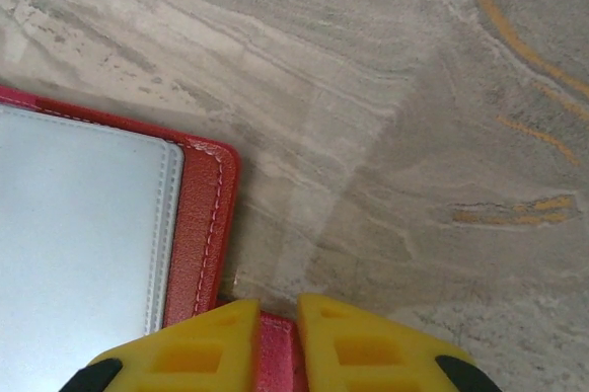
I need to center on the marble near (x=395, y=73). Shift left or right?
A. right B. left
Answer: A. right
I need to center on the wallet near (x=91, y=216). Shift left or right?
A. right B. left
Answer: B. left
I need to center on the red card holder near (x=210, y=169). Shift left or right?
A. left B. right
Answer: A. left
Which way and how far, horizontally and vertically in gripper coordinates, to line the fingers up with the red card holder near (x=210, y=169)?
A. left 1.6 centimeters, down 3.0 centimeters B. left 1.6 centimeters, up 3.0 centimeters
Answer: B. left 1.6 centimeters, up 3.0 centimeters
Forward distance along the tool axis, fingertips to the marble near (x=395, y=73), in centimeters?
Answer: 1.6 centimeters
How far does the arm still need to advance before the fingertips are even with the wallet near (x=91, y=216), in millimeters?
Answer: 21 millimeters
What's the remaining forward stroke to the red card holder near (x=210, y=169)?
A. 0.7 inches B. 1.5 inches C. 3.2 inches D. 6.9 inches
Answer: A. 0.7 inches
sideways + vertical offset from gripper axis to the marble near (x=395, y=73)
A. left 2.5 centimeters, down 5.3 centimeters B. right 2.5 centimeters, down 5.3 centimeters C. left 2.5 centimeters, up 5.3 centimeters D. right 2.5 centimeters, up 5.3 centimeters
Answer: D. right 2.5 centimeters, up 5.3 centimeters
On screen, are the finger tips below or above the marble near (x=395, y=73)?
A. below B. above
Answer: A. below
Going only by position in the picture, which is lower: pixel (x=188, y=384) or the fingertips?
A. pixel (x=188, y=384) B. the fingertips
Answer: A. pixel (x=188, y=384)
